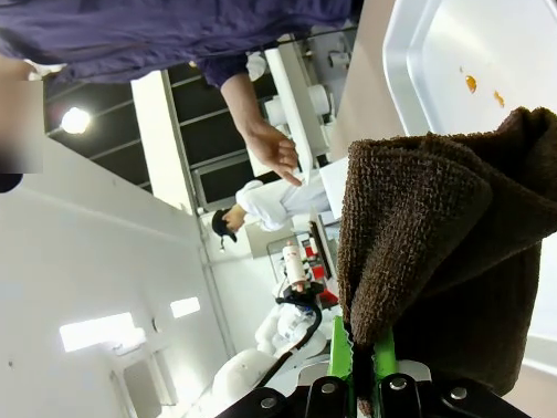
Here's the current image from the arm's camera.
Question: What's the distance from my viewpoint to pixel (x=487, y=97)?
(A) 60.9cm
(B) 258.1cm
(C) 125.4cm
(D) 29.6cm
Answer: D

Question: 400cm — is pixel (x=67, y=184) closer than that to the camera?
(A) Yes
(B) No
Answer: A

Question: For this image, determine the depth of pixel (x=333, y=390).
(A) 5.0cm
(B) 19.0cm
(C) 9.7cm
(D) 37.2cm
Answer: C

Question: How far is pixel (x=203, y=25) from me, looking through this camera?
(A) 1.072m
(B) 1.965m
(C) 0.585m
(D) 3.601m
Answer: C

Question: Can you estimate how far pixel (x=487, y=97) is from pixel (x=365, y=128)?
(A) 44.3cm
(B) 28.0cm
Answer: A

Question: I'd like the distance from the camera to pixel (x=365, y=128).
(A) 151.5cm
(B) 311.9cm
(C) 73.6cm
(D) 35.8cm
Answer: C

